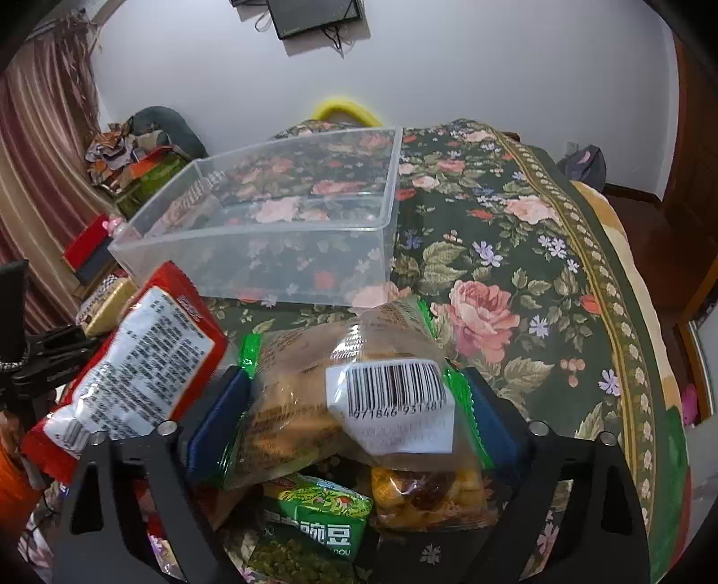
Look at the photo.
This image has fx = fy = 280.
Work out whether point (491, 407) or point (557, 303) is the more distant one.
point (557, 303)

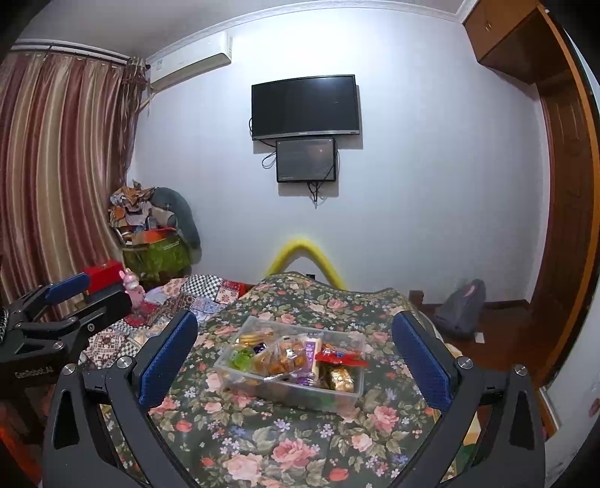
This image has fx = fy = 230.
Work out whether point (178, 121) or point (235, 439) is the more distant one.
point (178, 121)

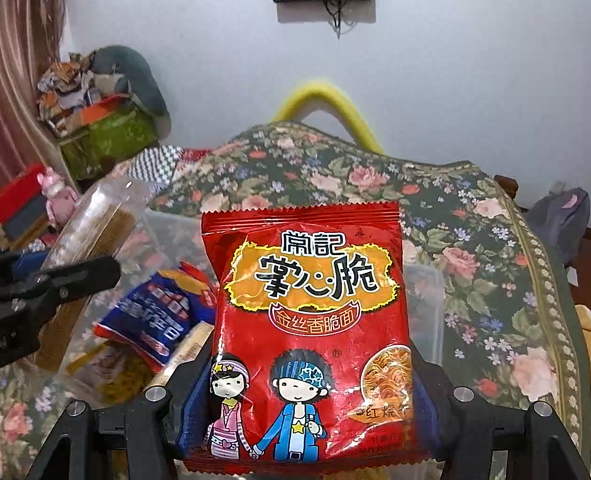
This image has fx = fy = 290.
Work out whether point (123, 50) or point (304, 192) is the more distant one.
point (123, 50)

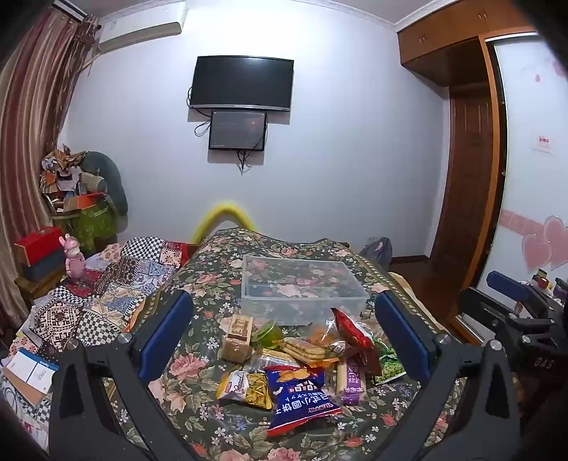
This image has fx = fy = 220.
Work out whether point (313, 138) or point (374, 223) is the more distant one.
point (374, 223)

